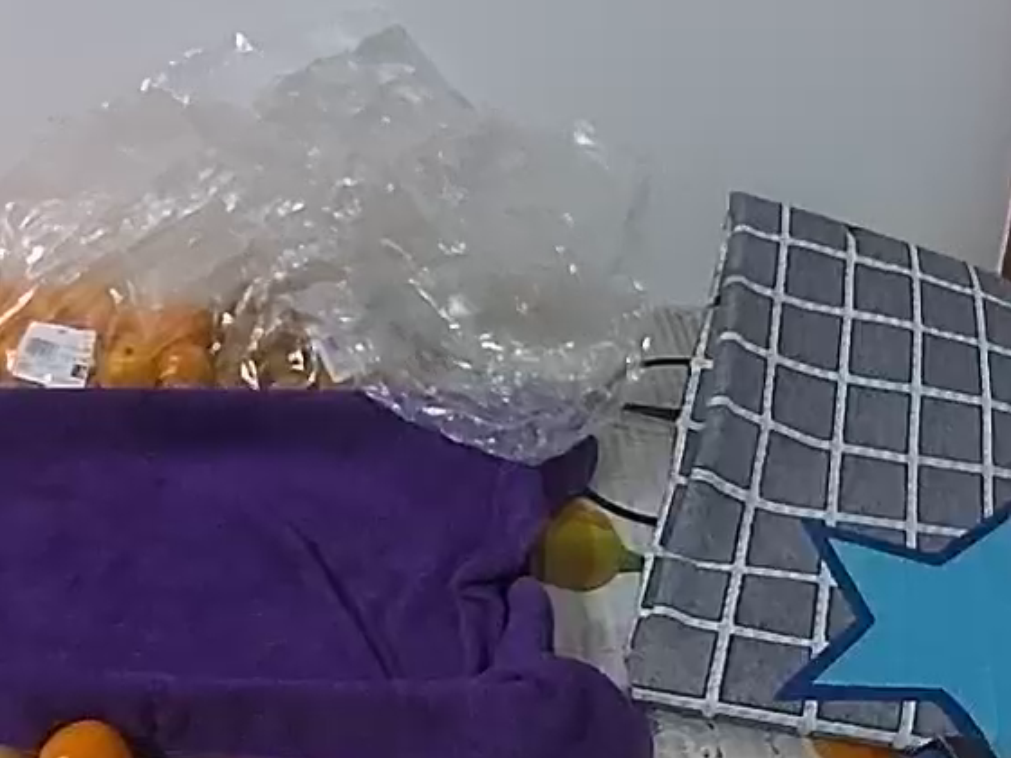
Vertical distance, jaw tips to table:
23cm
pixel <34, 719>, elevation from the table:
2cm
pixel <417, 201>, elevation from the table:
11cm
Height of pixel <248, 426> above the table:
2cm
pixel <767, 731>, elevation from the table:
0cm
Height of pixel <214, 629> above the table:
0cm
